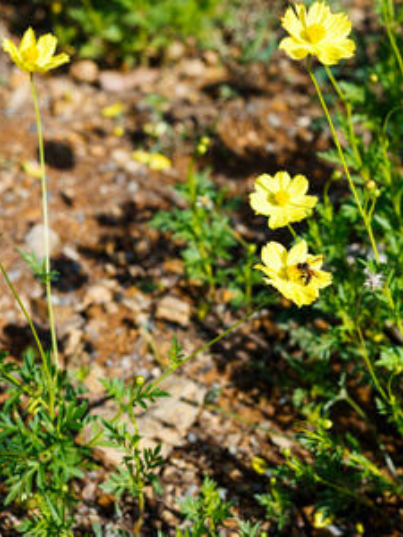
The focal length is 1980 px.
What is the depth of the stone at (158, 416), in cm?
187.2
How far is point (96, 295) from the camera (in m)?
1.992
